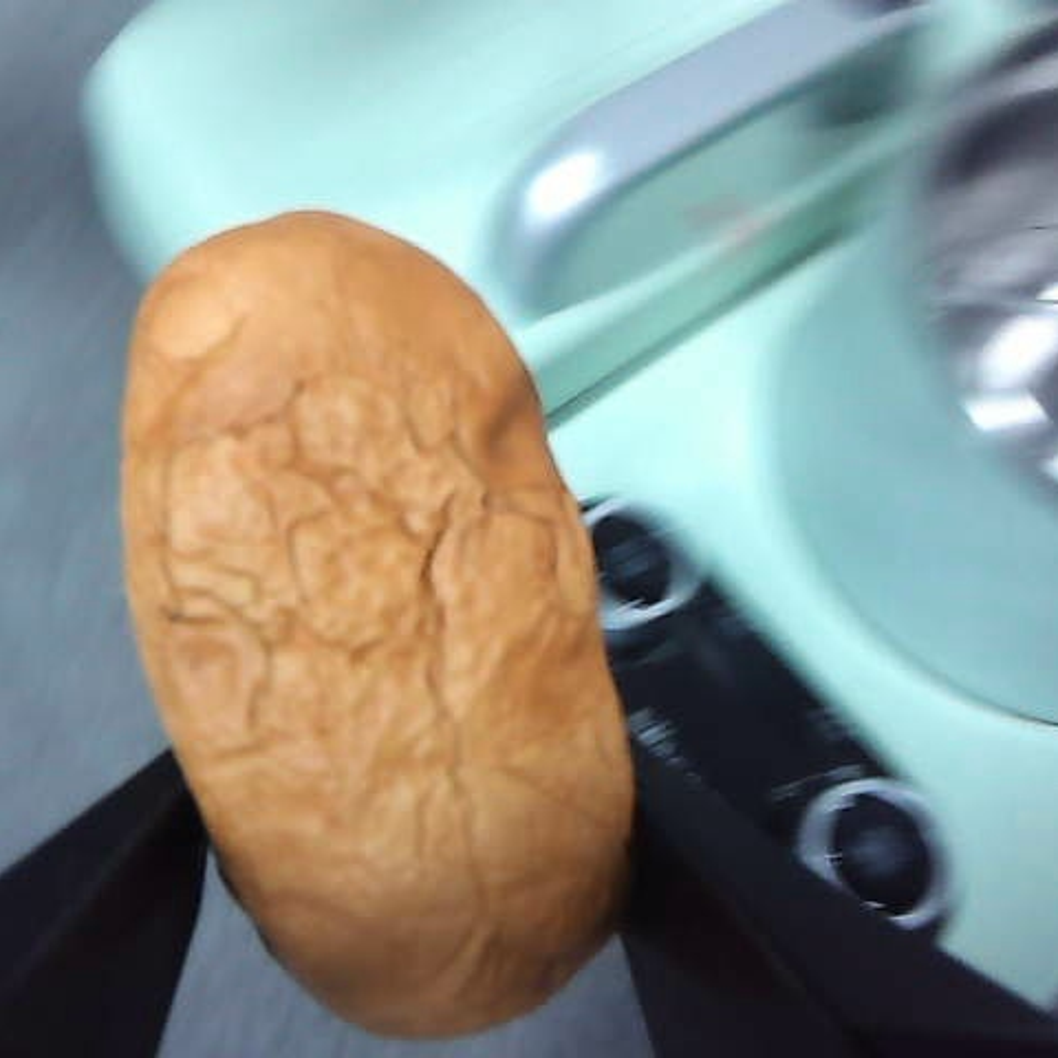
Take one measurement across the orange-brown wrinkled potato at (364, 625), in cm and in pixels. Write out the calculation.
Actual size ≈ 4.6 cm
Opposite edges: (158, 695), (589, 551)
Size in the image = √((589 - 158)² + (695 - 551)²) = 454 px
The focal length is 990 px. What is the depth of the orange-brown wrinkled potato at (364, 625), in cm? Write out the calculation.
Depth = focal length · actual size / size in the image = 990 · 4.6 / 454 = 10.0 cm
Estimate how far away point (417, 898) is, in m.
0.09
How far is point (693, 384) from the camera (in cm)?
28.4
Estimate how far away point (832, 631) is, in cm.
25.7
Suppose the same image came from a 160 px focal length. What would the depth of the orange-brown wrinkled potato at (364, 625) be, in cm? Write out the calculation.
Depth = focal length · actual size / size in the image = 160 · 4.6 / 454 = 1.6 cm
